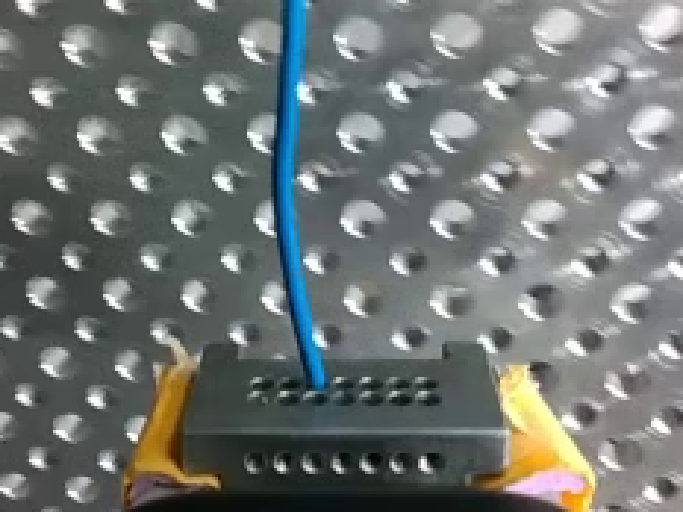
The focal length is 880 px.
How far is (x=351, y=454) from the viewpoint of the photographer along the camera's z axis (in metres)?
0.107

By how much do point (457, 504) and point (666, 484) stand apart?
0.155 meters

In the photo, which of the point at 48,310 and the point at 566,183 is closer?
the point at 566,183

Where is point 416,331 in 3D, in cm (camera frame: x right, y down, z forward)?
(1.8, 1.8, 21.0)

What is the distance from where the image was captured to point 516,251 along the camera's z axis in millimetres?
197

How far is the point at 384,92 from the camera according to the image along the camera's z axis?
188mm

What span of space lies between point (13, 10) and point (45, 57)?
1.2 cm

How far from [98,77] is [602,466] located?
0.488ft

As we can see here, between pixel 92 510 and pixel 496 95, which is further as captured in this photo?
pixel 92 510

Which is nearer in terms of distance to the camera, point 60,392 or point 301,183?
point 301,183

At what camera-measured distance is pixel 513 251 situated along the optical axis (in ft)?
0.647

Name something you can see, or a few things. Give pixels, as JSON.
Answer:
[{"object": "blue cable", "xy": [289, 145]}]

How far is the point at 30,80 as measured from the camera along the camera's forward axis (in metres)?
0.198

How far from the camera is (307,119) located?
19.2 cm

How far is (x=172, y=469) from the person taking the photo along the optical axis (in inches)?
4.20

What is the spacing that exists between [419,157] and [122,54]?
6.8 cm

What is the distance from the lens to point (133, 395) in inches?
8.96

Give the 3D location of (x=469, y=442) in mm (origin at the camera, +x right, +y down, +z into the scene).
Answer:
(15, 22, 106)
